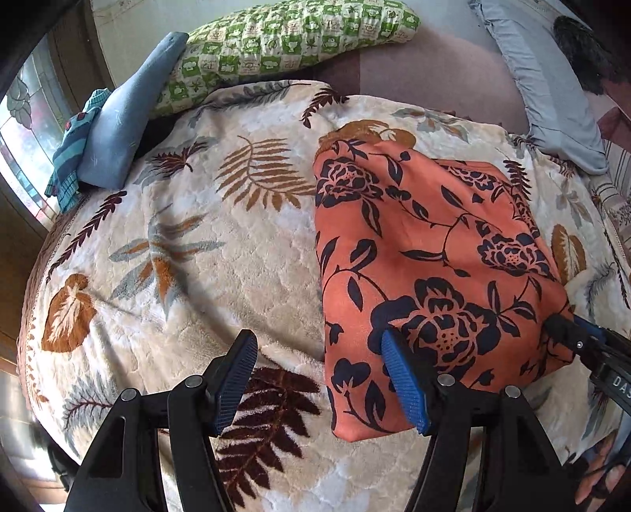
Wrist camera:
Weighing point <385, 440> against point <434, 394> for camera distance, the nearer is point <434, 394>.
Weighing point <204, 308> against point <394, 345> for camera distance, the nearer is point <394, 345>.
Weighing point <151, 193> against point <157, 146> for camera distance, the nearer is point <151, 193>.
